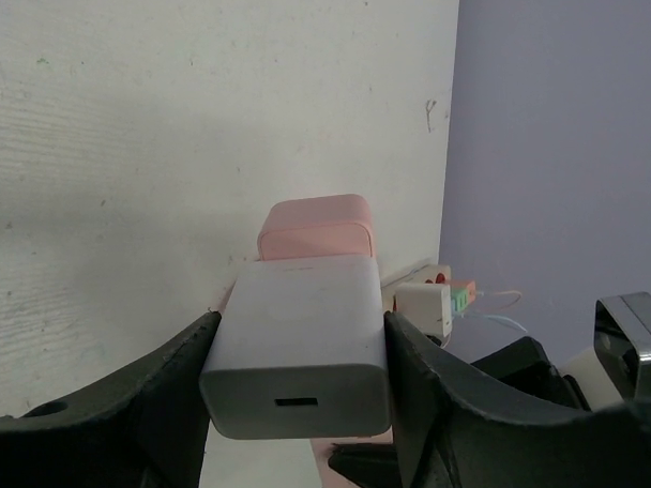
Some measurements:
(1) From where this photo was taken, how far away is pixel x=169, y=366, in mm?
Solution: Close to 94 mm.
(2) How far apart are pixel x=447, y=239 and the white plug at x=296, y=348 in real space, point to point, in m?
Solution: Straight line: 0.653 m.
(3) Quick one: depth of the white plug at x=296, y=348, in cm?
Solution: 11.5 cm, roughly.
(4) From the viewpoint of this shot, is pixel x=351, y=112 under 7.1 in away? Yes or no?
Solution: no
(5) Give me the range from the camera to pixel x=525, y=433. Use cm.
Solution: 4.5 cm or so.
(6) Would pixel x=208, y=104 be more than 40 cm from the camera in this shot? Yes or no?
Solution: no
